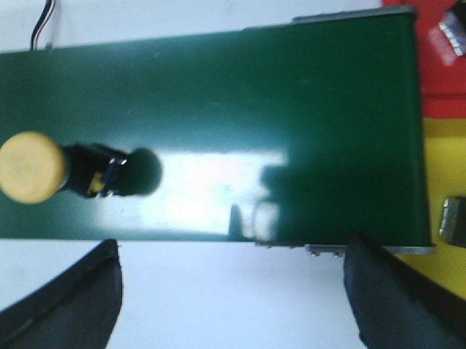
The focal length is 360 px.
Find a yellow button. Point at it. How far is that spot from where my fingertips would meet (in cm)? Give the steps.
Where the fingertips would meet: pixel (239, 264), depth ≈ 11.7 cm
Yellow button: pixel (33, 160), depth ≈ 18.3 cm
Forward = object depth − fingertip depth = 18.3 − 11.7 = 6.6 cm
Right of the fingertips ≈ -10.3 cm
Down from the fingertips ≈ -3.5 cm
Total distance = √(forward² + right² + down²) = √(6.6² + (-10.3)² + (-3.5)²) = 12.7 cm
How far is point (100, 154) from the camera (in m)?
0.232
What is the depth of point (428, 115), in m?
0.260
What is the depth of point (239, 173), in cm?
24.2
